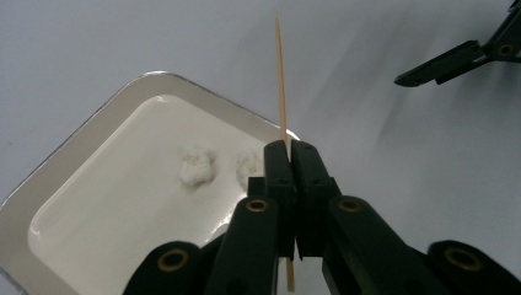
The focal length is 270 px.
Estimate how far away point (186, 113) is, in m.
0.20
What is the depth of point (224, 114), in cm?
18.9
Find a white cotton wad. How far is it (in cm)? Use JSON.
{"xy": [195, 173], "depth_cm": 16.7}
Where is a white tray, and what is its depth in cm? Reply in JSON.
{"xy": [103, 204], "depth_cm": 16.8}
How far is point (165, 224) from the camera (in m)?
0.16
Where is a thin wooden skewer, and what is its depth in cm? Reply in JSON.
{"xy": [280, 101], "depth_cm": 19.9}
